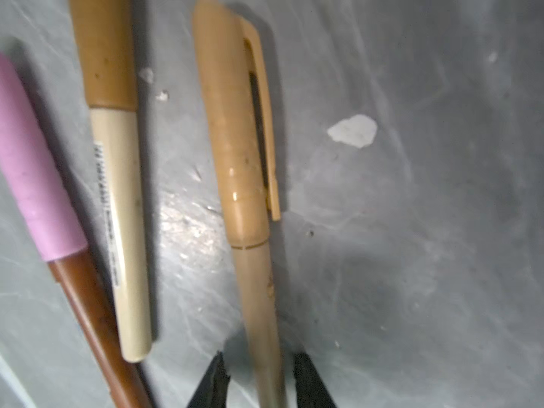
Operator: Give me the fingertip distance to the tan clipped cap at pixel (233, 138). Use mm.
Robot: Around 76 millimetres.
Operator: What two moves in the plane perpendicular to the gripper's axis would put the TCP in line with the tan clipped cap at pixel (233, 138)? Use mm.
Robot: Left: 6 millimetres / up: 75 millimetres.
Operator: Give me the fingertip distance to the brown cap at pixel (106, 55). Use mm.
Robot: Around 103 millimetres.
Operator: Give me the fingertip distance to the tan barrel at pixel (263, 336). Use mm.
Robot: Around 23 millimetres.
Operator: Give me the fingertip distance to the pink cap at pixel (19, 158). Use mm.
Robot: Around 99 millimetres.
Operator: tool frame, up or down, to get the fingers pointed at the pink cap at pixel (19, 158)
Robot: Up.
